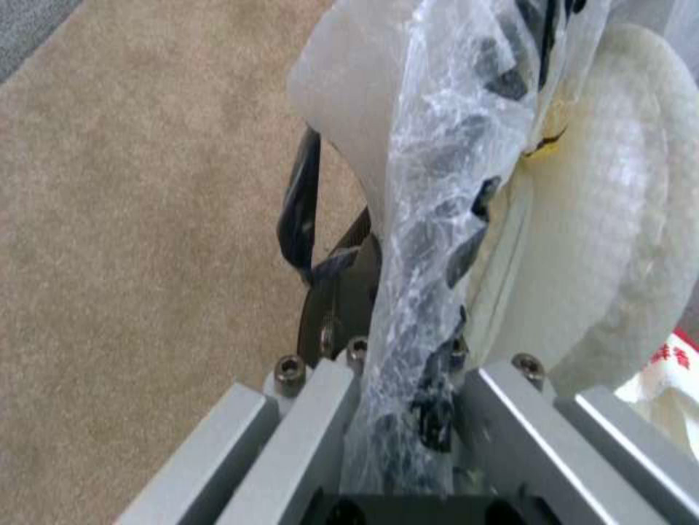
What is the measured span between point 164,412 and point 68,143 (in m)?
0.291

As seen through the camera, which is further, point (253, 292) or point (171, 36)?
point (171, 36)

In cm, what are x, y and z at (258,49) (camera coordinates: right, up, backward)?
(-15.3, 27.2, -59.7)

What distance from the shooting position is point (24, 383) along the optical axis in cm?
33.8

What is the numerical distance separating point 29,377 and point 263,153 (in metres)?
0.329

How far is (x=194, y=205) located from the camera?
45.8cm

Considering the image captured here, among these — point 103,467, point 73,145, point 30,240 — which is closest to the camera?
point 103,467

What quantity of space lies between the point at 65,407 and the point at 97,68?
358mm

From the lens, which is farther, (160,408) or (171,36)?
(171,36)

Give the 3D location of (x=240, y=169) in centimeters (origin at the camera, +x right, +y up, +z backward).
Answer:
(-15.1, 10.0, -49.8)

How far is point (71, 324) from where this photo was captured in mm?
368

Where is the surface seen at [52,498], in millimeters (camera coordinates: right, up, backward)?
(-263, -155, -312)

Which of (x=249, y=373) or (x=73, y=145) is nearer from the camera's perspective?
(x=249, y=373)

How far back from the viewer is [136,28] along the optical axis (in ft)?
1.781

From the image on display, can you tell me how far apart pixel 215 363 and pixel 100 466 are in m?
0.123

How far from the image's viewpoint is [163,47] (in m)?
0.543

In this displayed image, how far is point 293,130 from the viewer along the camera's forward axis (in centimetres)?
55.1

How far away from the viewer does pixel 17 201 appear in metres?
0.399

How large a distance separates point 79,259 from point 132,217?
65 mm

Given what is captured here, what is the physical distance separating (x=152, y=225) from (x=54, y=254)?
10.0 cm

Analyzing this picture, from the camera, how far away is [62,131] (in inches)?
17.53

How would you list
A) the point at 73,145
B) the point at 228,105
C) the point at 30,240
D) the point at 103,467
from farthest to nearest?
the point at 228,105 → the point at 73,145 → the point at 30,240 → the point at 103,467

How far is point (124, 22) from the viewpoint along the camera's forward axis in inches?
21.29
